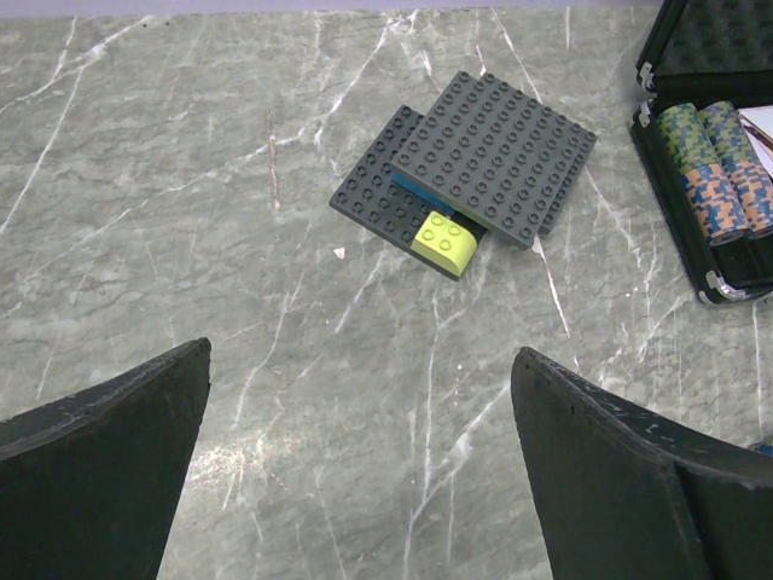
Which side would I find the yellow-green brick near [443, 242] on relative to my fingers, left or right?
Right
Along the approach direction, how far is the yellow-green brick near [443, 242] past the fingertips?
21.8 cm
